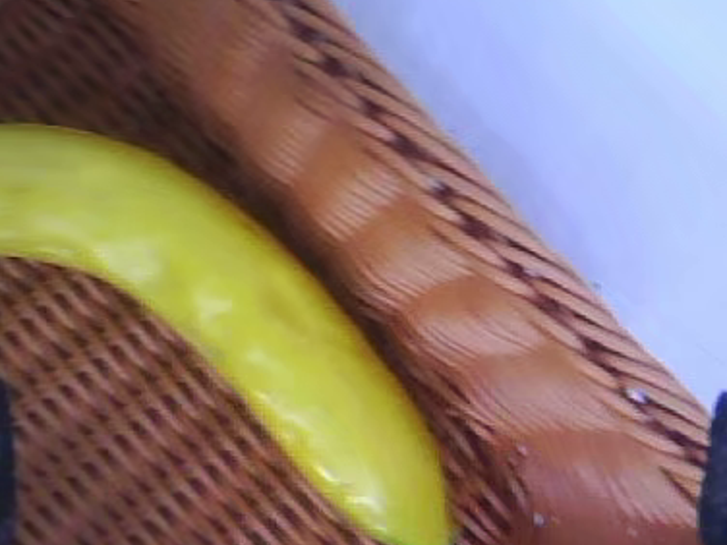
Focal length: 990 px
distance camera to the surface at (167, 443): 27cm
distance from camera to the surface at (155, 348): 27cm
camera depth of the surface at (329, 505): 27cm
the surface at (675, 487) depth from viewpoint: 21cm
